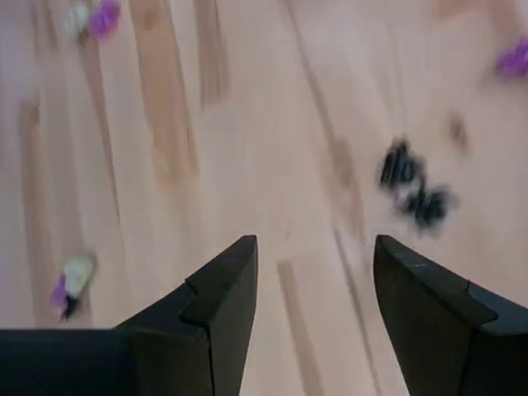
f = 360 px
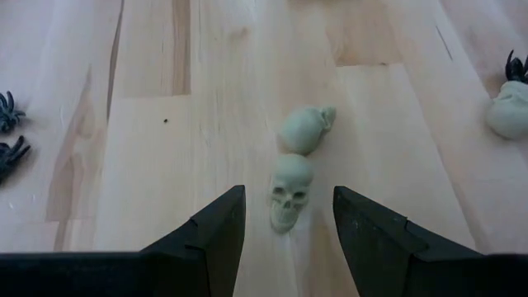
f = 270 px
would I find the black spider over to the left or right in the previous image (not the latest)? right
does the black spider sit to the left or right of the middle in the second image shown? left
